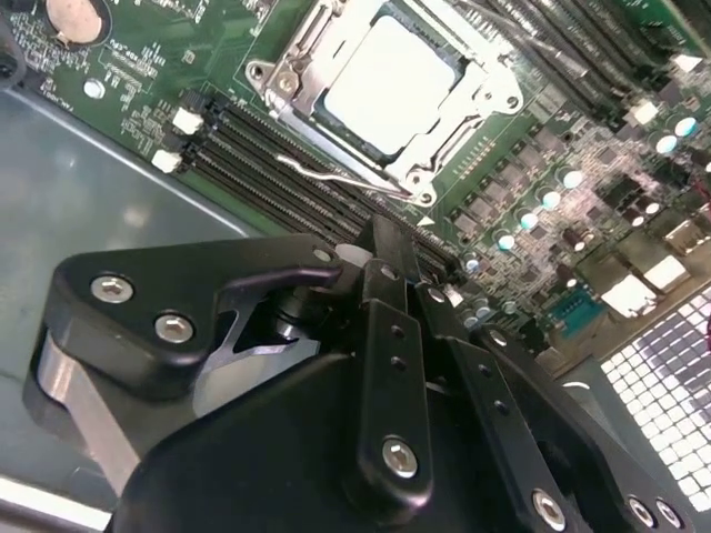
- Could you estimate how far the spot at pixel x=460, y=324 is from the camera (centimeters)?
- 11.9 centimeters
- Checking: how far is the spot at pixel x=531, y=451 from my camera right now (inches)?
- 3.1 inches
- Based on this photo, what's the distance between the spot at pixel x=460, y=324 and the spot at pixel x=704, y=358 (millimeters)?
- 140 millimeters
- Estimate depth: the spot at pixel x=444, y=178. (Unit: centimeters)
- 21.0 centimeters
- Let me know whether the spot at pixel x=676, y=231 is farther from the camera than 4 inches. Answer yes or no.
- Yes
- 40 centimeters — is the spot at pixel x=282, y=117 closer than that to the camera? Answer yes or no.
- Yes
